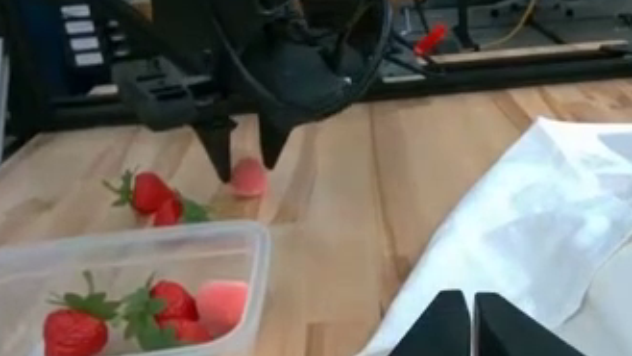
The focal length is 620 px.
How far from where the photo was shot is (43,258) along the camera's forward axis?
1.280 feet

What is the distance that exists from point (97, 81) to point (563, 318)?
1.730 meters

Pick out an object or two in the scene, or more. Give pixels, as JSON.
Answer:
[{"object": "clear tupperware", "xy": [66, 339]}]

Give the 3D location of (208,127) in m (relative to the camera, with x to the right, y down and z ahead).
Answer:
(-0.079, -0.038, 0.503)

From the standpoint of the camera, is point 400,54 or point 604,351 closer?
point 604,351

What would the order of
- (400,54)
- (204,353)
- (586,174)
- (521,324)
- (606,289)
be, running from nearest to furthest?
(521,324) < (204,353) < (606,289) < (586,174) < (400,54)

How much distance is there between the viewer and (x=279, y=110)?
1.397 ft

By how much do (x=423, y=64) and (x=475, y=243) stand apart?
15.93 inches

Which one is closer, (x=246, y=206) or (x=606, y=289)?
(x=606, y=289)

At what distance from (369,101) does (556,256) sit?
0.410m

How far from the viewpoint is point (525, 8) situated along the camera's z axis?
171.88 inches

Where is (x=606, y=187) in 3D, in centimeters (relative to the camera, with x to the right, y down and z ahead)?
(22.0, 0.7, 44.8)

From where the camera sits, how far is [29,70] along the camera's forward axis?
0.749 metres

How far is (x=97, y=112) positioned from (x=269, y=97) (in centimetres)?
42.2

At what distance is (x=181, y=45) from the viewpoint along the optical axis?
43.9 centimetres

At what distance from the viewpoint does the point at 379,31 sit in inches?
16.77

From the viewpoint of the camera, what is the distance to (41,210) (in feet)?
1.902

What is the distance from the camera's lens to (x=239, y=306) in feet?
1.125
